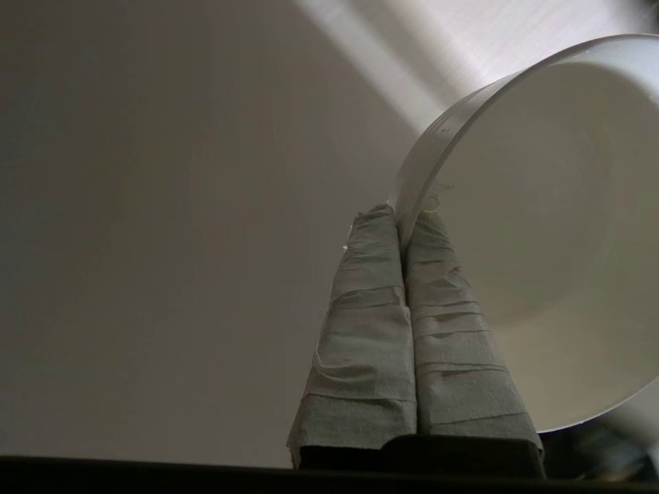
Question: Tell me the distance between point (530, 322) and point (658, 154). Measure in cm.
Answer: ~8.4 cm

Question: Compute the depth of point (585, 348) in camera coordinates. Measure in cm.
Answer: Approximately 18.4 cm.

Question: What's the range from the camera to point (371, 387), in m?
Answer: I'd say 0.079 m.

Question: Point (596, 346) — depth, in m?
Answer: About 0.183 m from the camera.

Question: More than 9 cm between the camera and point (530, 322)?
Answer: yep

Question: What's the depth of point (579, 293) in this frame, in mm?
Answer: 190 mm.

